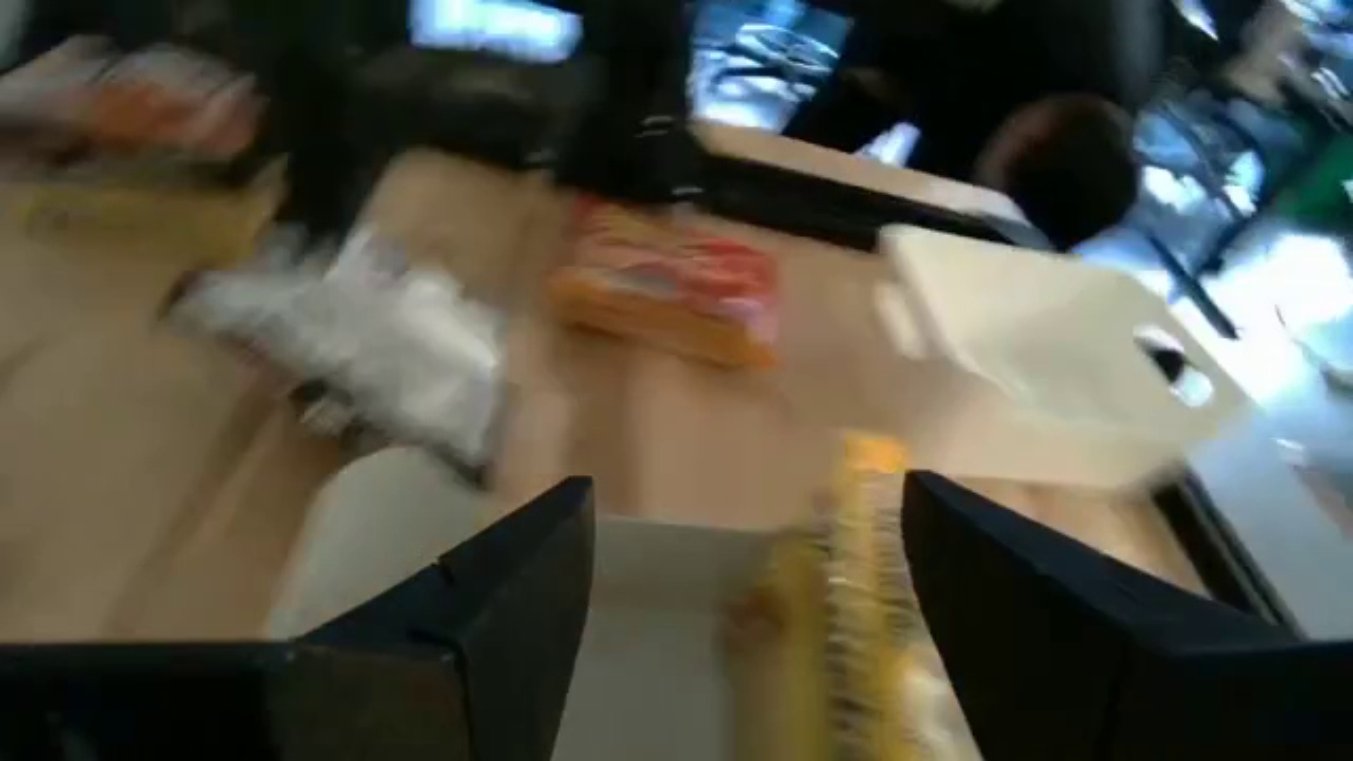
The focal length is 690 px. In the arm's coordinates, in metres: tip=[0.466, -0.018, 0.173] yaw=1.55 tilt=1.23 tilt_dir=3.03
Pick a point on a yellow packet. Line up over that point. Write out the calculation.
Yellow packet: at (867, 571)
Going straight down, the gripper lands: below the picture
Offset right in the picture ≈ 0.060 m
Offset up in the picture ≈ 0.042 m
Picture right, in the arm's axes = (cos(yaw), sin(yaw)) = (cos(1.55), sin(1.55)) = (0.021, 1.000)
Picture up, in the arm's axes = (-sin(yaw), cos(yaw)) = (-1.000, 0.021)
Move = offset right × picture right + offset up × picture up = 0.060 × (0.021, 1.000) + 0.042 × (-1.000, 0.021) = (-0.041, 0.061) m
New position = tip + move = (0.466, -0.018) + (-0.041, 0.061) = (0.425, 0.043) m
Length of the move = √((-0.041)² + 0.061²) = 0.073 m
Lined up before moving (within 0.02 m)? 0.073 ≥ 0.02, so no
